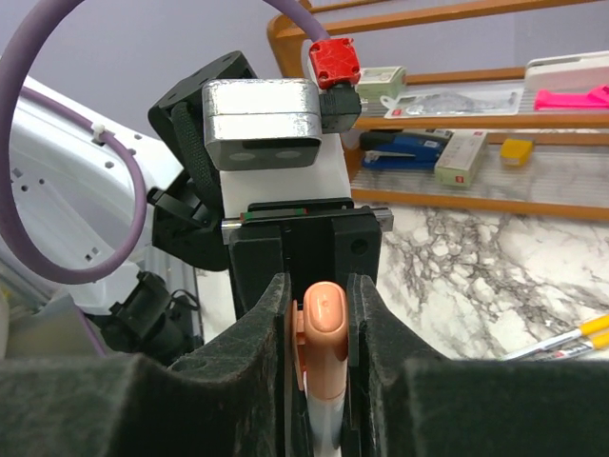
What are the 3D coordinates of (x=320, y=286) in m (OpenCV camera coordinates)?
(0.005, 0.018, 0.129)

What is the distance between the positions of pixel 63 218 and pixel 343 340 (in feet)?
1.318

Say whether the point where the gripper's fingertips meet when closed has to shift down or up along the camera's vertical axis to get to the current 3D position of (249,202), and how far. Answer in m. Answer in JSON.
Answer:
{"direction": "up", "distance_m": 0.031}

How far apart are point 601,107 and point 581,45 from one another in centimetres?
30.7

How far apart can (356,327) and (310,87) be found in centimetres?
9.1

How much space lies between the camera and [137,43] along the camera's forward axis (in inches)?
24.76

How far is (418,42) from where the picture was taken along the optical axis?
0.743 m

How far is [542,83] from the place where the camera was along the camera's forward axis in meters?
0.482

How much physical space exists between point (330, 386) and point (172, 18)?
0.636 metres

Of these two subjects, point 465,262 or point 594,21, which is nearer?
point 465,262

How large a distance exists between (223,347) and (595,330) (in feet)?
1.527

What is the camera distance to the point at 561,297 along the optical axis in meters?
0.452

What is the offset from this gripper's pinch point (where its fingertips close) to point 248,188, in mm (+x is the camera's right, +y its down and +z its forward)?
(-32, -37, 39)

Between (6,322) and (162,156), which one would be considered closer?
(162,156)

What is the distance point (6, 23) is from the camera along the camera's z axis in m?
0.572

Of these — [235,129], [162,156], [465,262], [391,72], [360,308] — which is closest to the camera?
[360,308]

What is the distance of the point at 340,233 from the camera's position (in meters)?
0.174

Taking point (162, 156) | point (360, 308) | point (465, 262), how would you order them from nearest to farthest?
point (360, 308) → point (162, 156) → point (465, 262)

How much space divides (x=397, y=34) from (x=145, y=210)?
2.010 ft

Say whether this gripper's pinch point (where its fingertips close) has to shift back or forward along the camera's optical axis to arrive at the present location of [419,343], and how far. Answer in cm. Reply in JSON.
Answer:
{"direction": "back", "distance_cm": 6.8}

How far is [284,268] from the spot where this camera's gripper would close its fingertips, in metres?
0.036

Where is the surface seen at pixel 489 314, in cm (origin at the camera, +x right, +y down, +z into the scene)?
(22.1, 10.3, 47.1)

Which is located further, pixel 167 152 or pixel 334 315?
pixel 167 152

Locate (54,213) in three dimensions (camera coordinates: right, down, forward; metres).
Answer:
(-0.243, -0.014, 0.425)

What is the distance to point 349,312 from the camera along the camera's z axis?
112 mm

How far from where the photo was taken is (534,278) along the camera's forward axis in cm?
48.2

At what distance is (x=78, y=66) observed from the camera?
24.73 inches
